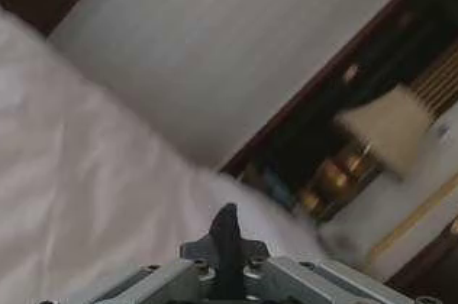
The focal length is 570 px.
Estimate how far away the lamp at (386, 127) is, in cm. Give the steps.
Actual size ≈ 32.7 cm
Endpoints: (367, 149), (414, 96)
Apparent size = √((414 - 367)² + (149 - 96)²) = 71 px
Distance = focal length × actual size / apparent size = 570 × 32.7 / 71 = 262.5 cm
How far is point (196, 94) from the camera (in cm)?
374.3
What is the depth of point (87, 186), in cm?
104.0
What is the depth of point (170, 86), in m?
3.687
